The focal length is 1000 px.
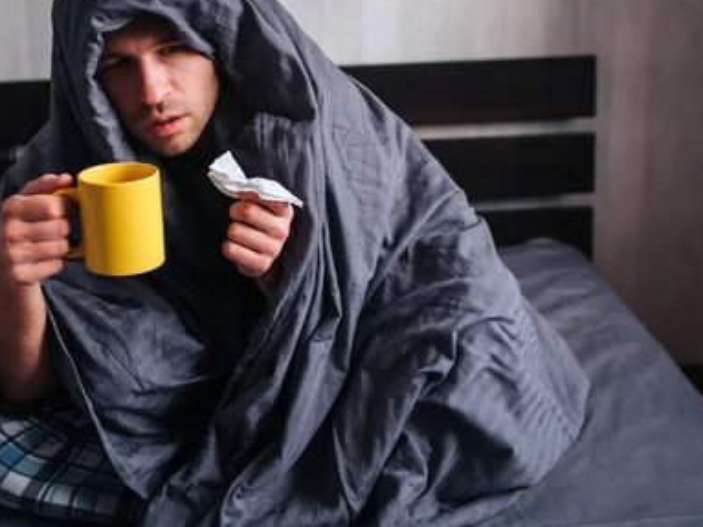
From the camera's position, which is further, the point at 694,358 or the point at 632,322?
the point at 694,358

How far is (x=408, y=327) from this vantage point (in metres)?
1.35

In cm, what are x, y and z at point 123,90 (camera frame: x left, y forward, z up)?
(29, 127, 22)

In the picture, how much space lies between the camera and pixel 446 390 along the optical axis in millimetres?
1313

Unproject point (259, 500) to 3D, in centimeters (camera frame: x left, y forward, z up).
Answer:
(12, 126, -30)

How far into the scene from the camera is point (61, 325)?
1278 mm

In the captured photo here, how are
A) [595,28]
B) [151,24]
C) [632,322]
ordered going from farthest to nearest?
[595,28] → [632,322] → [151,24]

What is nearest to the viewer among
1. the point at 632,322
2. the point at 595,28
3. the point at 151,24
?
the point at 151,24

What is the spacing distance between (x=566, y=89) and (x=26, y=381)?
143 cm

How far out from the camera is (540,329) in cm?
160

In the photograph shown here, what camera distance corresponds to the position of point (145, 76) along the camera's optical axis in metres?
1.24

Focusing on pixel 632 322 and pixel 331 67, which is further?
pixel 632 322

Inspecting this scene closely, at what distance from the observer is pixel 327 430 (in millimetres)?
1336

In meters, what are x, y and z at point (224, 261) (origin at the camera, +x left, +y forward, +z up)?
(0.18, 1.40, 0.00)

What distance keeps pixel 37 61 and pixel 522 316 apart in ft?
4.26

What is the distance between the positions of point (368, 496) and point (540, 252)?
1083mm

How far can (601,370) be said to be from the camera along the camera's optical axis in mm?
1726

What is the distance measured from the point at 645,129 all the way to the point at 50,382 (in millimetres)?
1595

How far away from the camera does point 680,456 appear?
1465 mm

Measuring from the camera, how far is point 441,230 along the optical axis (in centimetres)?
144

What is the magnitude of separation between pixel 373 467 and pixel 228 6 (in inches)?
24.5

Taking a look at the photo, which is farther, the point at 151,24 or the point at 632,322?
the point at 632,322

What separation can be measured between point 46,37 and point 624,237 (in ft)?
4.75
